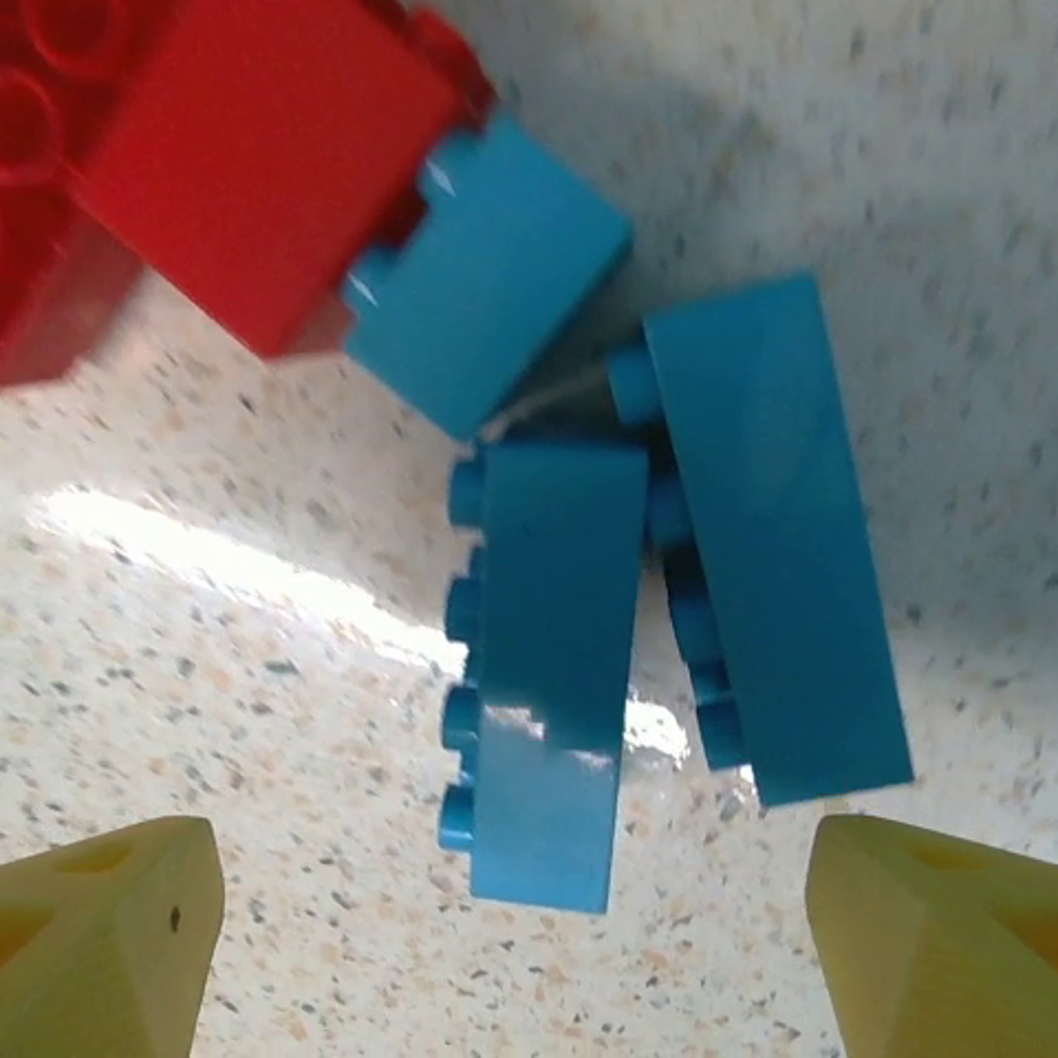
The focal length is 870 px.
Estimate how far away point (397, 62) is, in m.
0.093
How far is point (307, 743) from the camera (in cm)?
15.2
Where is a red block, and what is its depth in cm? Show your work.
Position in the image: (267, 144)
Endpoints: (148, 66), (411, 224)
Apparent size = √((411 − 148)² + (224 − 66)²) = 307 px
Actual size ≈ 3.4 cm
Depth = focal length × actual size ÷ apparent size = 870 × 3.4 ÷ 307 = 9.6 cm
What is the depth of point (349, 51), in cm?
9.4
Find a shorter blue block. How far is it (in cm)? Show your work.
Position in the image: (459, 309)
Endpoints: (384, 380), (560, 166)
Apparent size = √((560 − 384)² + (380 − 166)²) = 277 px
Actual size ≈ 3.1 cm
Depth = focal length × actual size ÷ apparent size = 870 × 3.1 ÷ 277 = 9.7 cm
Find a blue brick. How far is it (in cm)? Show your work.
Position in the image: (776, 607)
Endpoints: (707, 300), (810, 798)
Apparent size = √((810 − 707)² + (798 − 300)²) = 509 px
Actual size ≈ 6.2 cm
Depth = focal length × actual size ÷ apparent size = 870 × 6.2 ÷ 509 = 10.6 cm
